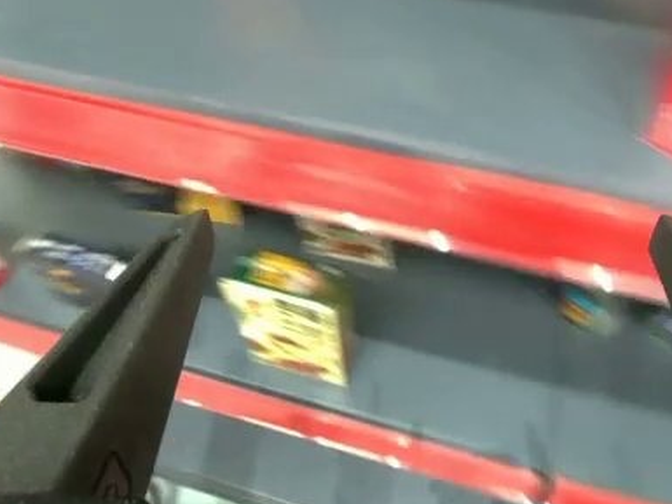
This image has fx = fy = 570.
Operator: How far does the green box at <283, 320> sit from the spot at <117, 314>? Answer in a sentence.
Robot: The distance is about 47.7 cm.
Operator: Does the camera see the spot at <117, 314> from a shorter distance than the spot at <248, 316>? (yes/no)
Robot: Yes.
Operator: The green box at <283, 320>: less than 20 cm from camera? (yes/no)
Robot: No.
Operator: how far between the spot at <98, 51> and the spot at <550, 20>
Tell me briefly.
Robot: Estimated: 28.1 cm.
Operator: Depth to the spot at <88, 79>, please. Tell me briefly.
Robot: About 33.8 cm from the camera.
